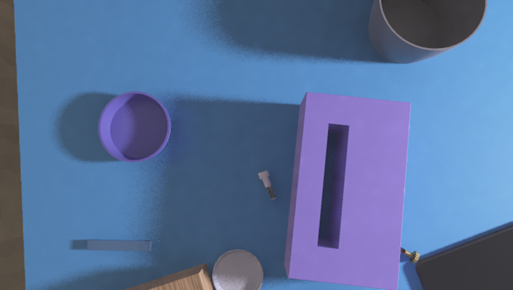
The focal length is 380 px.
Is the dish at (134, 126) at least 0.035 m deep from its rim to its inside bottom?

no

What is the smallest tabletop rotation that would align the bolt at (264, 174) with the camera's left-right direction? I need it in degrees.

about 68 deg

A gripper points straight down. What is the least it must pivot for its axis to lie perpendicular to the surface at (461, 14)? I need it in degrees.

about 82 deg

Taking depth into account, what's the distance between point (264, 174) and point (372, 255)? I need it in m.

about 0.149 m

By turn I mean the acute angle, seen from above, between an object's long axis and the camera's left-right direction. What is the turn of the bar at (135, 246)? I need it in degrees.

about 1 deg

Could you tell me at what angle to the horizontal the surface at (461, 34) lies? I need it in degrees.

about 84 deg

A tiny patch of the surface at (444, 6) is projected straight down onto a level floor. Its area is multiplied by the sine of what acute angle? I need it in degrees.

about 11 deg

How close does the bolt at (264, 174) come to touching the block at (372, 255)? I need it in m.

about 0.017 m

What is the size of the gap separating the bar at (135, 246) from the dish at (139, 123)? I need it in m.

about 0.093 m

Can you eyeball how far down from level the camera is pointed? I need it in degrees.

about 84 deg

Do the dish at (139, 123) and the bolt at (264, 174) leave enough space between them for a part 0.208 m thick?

no

